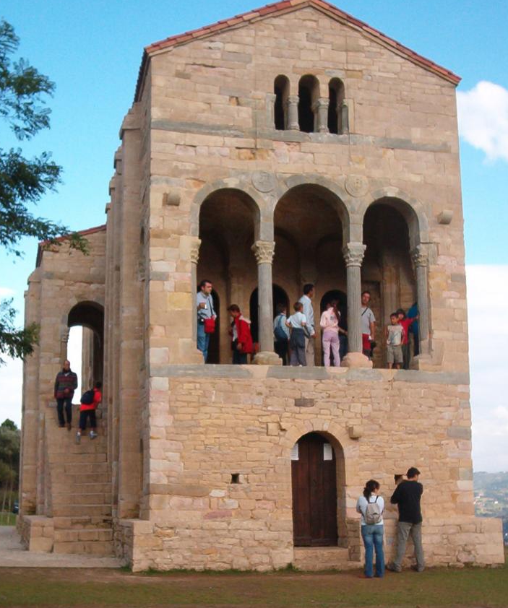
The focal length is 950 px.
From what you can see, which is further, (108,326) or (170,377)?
(108,326)

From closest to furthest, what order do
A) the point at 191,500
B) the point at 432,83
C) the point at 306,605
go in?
the point at 306,605 < the point at 191,500 < the point at 432,83

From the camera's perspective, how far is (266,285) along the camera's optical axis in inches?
760

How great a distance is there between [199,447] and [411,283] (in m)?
6.92

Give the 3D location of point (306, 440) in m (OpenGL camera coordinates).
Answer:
(1.05, -2.77, -19.26)

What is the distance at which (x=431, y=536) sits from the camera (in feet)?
61.1

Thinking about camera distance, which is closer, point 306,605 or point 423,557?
point 306,605

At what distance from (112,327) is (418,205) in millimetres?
7593

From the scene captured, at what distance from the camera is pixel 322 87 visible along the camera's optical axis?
20.4 m

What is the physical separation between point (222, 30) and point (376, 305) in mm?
7618

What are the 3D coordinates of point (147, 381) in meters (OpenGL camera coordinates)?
(-2.07, -1.50, -18.32)

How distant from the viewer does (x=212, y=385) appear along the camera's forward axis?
59.9 ft

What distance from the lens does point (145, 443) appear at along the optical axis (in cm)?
1846

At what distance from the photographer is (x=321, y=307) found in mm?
23733

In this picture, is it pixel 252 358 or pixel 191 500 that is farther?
pixel 252 358

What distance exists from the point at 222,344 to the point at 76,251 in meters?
6.50

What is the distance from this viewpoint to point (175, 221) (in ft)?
62.0

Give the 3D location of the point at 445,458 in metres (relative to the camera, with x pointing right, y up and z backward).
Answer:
(3.89, -3.15, -19.38)

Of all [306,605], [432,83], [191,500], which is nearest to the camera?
[306,605]

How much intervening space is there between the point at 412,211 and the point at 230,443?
6.43 metres

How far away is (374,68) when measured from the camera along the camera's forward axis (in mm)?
20788

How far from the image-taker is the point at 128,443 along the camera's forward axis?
19738mm

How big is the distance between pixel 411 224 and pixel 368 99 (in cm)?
289
